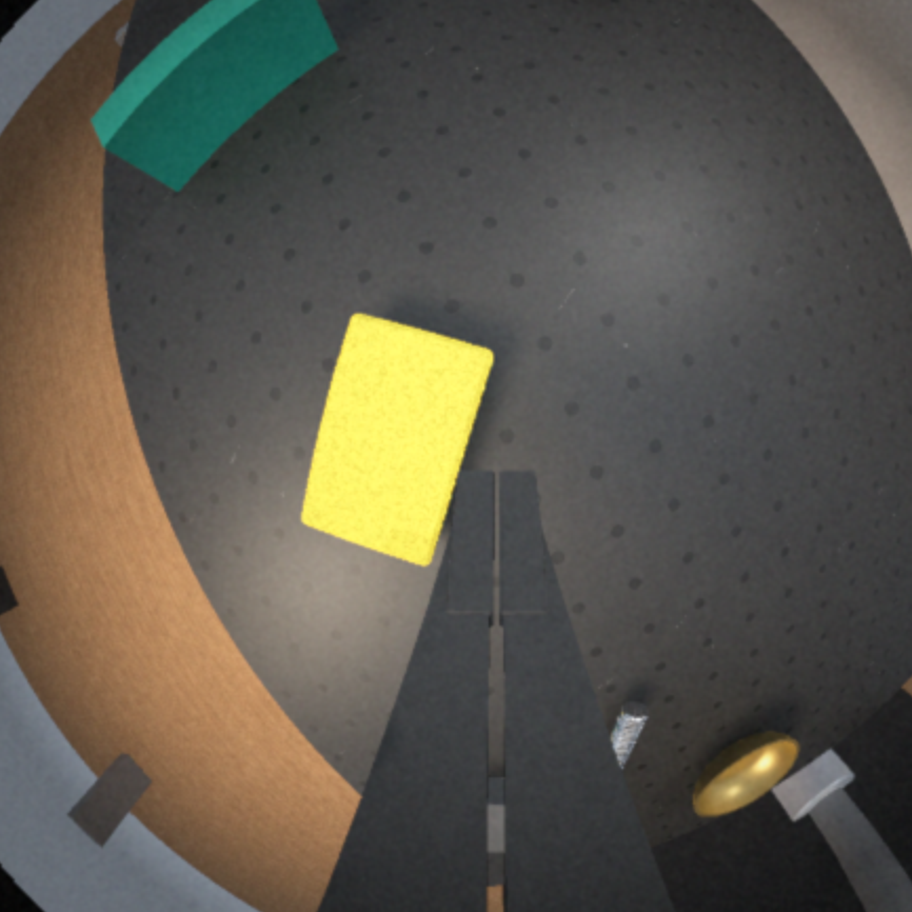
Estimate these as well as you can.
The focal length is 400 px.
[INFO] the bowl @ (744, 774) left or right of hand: right
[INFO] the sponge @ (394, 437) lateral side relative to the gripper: left
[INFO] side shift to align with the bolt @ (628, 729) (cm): right: 7.1
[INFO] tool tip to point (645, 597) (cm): 13.0
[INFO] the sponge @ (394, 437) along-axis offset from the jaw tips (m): 0.042
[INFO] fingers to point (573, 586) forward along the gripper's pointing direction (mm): 24
